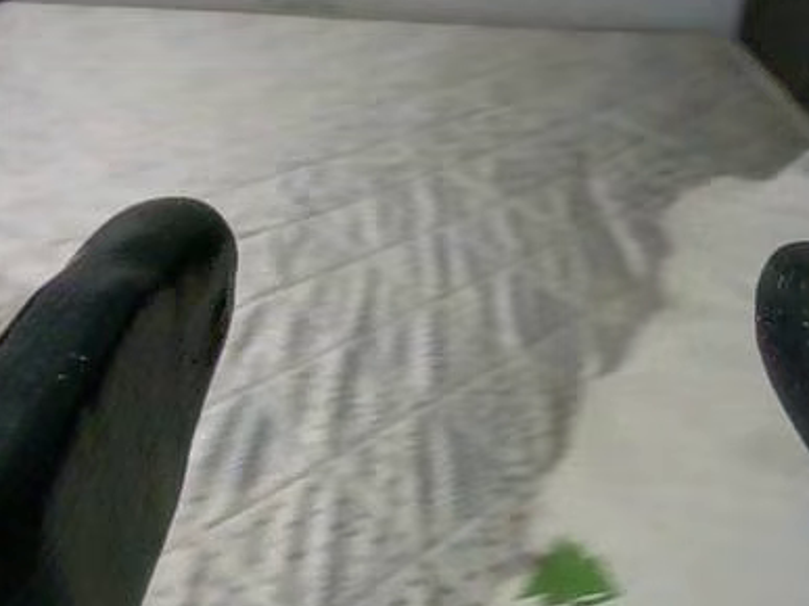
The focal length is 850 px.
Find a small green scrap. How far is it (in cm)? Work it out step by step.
Pixel: (571, 579)
Endpoints: (537, 567), (619, 592)
Apparent size = √((619 − 537)² + (592 − 567)²) = 86 px
Real size ≈ 4.2 cm
Depth = focal length × real size / apparent size = 850 × 4.2 / 86 = 41.5 cm
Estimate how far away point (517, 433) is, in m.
0.643
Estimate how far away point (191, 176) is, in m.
0.958
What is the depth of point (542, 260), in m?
0.851
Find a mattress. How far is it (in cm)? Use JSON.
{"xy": [440, 195], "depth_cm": 95.0}
